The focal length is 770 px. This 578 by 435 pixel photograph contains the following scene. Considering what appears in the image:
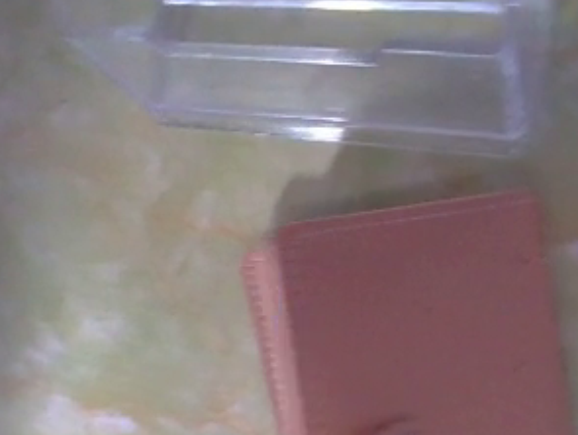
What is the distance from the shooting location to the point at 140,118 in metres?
0.23

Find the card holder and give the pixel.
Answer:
(437, 404)

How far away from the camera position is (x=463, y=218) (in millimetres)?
164

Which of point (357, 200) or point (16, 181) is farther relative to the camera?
point (16, 181)

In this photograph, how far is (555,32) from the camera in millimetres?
182

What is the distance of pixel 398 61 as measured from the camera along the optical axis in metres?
0.20

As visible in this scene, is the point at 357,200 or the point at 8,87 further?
the point at 8,87

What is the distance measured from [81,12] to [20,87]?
3.1 cm

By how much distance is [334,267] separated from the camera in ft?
0.47

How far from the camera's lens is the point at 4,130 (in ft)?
0.81

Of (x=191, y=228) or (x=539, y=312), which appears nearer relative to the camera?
(x=539, y=312)

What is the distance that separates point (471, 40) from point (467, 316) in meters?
0.07

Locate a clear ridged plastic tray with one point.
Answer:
(310, 2)

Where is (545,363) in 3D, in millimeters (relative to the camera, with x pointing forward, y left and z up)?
(173, -60, -34)

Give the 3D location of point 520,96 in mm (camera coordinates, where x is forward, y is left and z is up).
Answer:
(186, -55, 29)

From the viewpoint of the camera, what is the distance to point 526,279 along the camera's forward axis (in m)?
0.17

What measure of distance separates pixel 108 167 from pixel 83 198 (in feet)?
0.04

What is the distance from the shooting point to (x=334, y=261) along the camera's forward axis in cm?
14.4
